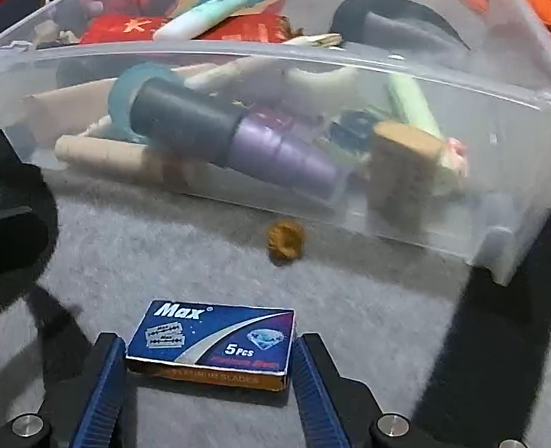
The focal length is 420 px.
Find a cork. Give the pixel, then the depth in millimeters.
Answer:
(401, 164), 128 millimeters

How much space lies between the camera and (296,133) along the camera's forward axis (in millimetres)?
133

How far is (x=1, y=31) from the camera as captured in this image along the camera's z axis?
0.943 meters

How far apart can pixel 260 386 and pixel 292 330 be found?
1.9 centimetres

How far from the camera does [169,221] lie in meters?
0.169

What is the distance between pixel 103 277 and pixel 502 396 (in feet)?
0.490

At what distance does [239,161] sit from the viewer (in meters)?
0.153

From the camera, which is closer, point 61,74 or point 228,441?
point 228,441

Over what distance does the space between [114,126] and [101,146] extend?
1.7cm

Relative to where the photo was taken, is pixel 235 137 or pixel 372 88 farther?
pixel 235 137

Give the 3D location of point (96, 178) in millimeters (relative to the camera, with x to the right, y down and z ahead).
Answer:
(-85, -22, 189)

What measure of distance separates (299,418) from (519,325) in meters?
0.085

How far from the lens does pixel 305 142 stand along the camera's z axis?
0.134m

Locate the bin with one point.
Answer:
(547, 89)

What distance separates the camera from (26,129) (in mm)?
181

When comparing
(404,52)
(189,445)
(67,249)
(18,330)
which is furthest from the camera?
(404,52)

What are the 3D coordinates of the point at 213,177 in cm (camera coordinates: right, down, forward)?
(-2.4, -1.8, 16.5)

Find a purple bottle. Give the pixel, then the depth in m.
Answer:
[281,151], 0.141 m

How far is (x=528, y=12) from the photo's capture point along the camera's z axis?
0.130 meters

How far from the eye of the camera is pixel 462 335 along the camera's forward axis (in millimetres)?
130
